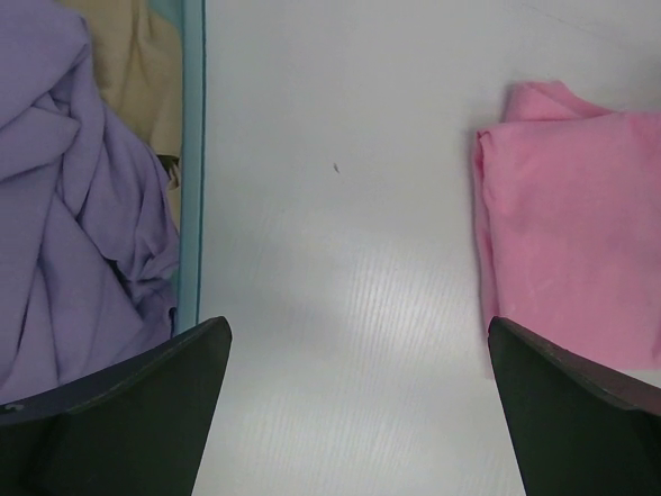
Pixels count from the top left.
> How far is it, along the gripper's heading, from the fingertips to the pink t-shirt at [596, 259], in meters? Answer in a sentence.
The approach-axis offset between the TCP and the pink t-shirt at [596, 259] is 0.147 meters.
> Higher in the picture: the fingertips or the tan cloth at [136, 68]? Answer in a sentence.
The tan cloth at [136, 68] is higher in the picture.
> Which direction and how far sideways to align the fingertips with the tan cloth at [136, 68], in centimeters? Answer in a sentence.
With respect to the gripper tips, the lateral displacement of the tan cloth at [136, 68] is 13.9 centimeters to the left.
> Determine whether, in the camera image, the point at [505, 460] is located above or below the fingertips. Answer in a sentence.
The point at [505, 460] appears below the fingertips in the camera image.
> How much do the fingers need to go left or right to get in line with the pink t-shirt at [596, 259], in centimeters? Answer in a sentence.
To line the gripper up with the pink t-shirt at [596, 259], it needs to move 18.4 centimeters to the right.
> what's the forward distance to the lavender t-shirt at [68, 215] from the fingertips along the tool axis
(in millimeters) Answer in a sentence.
In the gripper's forward direction, the gap from the tips to the lavender t-shirt at [68, 215] measures 105 millimeters.
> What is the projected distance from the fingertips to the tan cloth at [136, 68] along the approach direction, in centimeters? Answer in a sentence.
The fingertips would draw level with the tan cloth at [136, 68] after a forward move of 19.0 centimeters.
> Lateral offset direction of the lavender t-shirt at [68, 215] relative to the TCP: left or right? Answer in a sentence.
To reach the lavender t-shirt at [68, 215], the hand has to go left.
